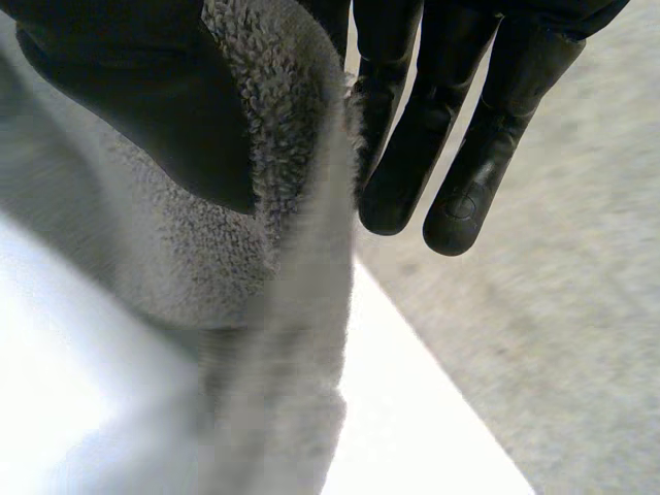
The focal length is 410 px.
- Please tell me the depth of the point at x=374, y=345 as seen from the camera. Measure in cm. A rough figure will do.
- Around 66 centimetres.
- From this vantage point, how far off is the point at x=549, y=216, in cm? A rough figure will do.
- Its depth is about 61 centimetres.
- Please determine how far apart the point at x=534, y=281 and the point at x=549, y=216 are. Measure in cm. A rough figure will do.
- Estimated: 10 centimetres.
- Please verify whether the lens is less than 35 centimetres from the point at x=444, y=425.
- nope
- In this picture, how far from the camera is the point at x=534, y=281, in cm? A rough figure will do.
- It's 63 centimetres away.
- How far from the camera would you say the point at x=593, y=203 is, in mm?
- 583 millimetres from the camera.
